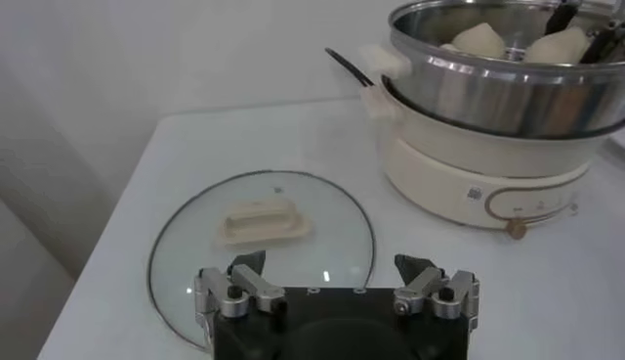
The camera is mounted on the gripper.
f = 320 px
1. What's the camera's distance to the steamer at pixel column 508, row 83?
0.298 m
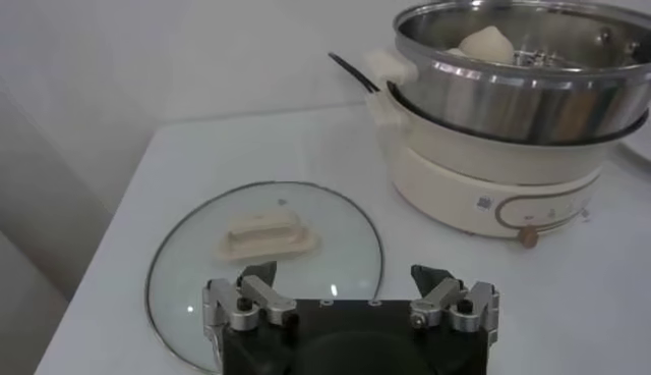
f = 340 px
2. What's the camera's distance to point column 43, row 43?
0.537 m
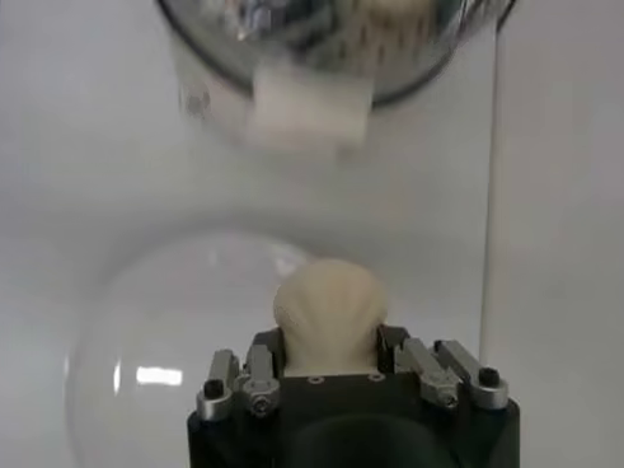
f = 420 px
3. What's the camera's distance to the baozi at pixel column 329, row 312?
0.215 m
